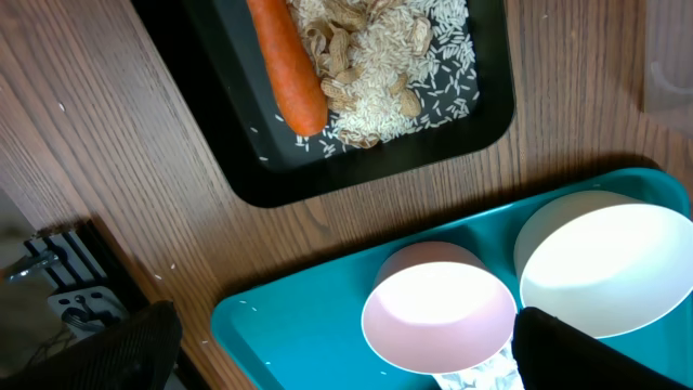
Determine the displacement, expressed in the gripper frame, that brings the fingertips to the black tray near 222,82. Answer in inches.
left by 3.4, up by 1.4 and forward by 7.1

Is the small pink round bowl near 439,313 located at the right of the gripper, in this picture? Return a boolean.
true

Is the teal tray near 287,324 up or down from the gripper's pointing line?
down

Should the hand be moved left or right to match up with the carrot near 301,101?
left

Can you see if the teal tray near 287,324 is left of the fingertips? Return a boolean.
true

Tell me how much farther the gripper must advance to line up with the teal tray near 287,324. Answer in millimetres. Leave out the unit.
186

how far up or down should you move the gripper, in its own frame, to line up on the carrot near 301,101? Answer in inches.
up by 1.1

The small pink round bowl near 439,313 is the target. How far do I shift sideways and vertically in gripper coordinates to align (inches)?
right by 3.3 and down by 6.6

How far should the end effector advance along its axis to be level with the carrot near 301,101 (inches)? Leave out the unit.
6.0

